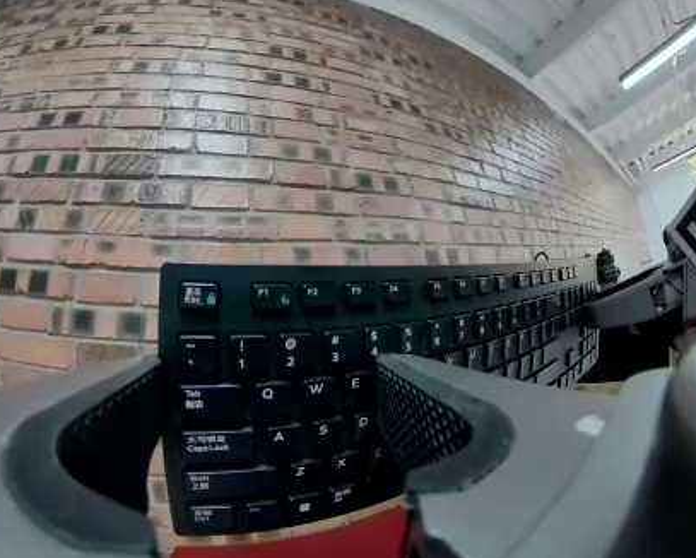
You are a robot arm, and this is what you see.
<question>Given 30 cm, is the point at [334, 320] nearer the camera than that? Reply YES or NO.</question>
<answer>YES.</answer>
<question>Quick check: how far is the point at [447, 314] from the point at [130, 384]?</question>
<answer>~14.1 cm.</answer>
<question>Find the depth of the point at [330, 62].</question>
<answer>~62.4 cm.</answer>
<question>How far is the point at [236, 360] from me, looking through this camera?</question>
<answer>~9.4 cm.</answer>
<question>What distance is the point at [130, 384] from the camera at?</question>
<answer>~6.4 cm.</answer>
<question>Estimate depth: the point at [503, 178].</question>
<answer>~91.8 cm.</answer>
